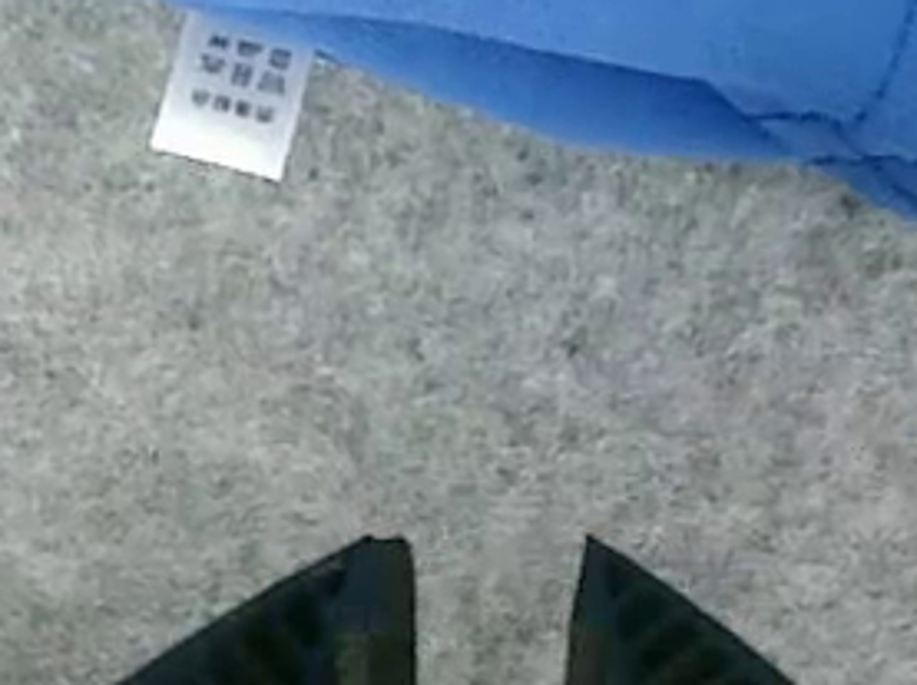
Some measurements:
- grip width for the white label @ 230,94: 1.3 cm
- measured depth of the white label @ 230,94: 14.9 cm
